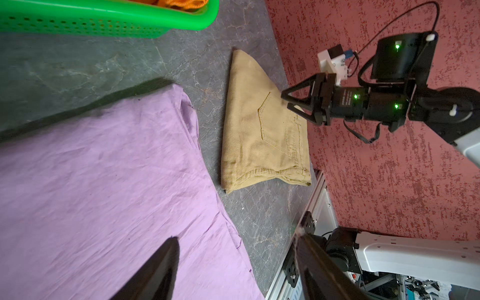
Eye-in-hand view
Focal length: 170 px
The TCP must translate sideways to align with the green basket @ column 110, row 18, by 4 inches to the left.
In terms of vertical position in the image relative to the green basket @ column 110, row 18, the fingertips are further down.
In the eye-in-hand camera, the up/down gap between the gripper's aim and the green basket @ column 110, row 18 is 5 inches up.
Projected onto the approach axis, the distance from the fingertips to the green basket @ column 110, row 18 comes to 4 inches.
